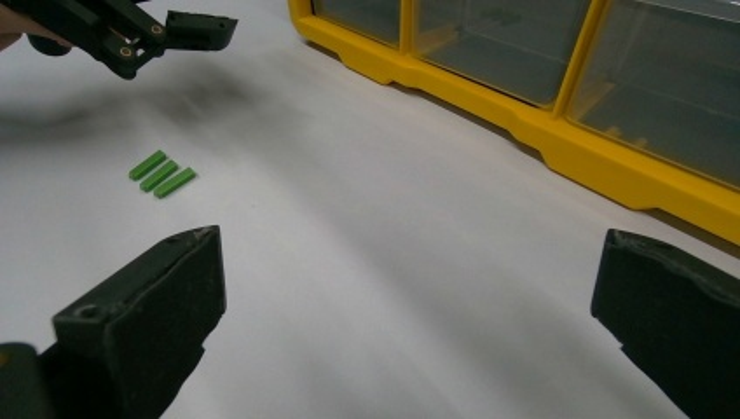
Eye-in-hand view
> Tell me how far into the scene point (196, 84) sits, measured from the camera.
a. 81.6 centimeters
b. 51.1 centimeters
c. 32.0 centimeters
c. 32.0 centimeters
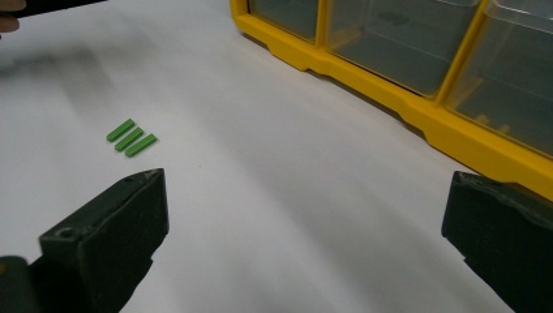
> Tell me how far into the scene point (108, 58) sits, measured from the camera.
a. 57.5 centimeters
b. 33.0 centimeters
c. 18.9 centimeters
b. 33.0 centimeters
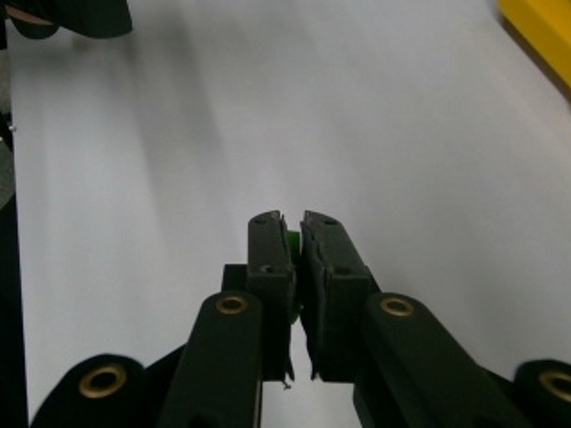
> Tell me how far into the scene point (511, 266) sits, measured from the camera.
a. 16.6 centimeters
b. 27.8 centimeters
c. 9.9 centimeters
a. 16.6 centimeters
